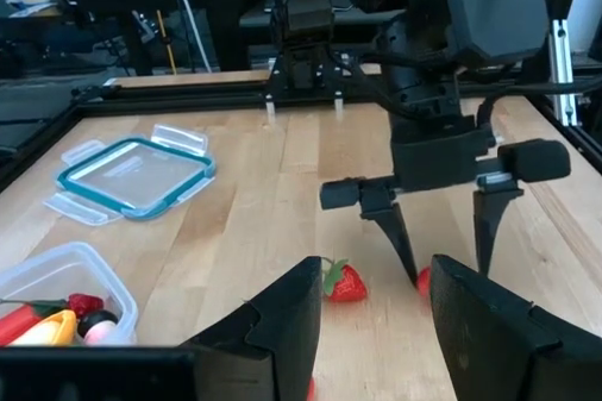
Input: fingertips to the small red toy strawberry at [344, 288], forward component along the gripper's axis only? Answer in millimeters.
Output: 169 millimeters
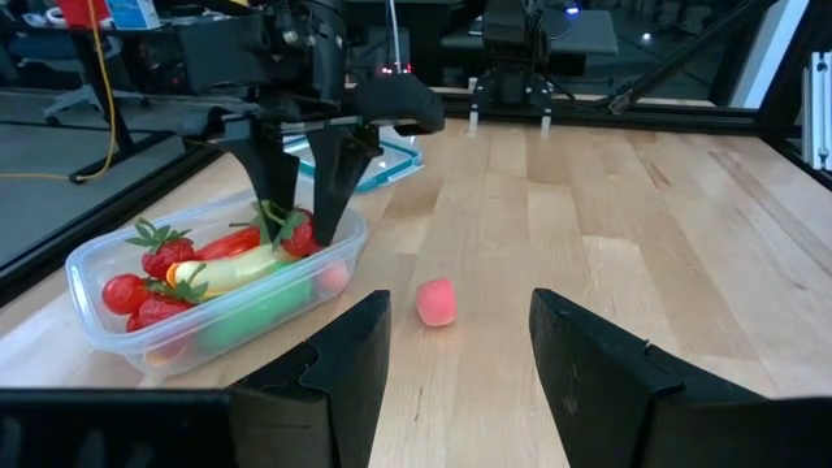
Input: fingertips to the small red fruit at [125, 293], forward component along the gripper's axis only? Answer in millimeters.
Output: 129 millimeters
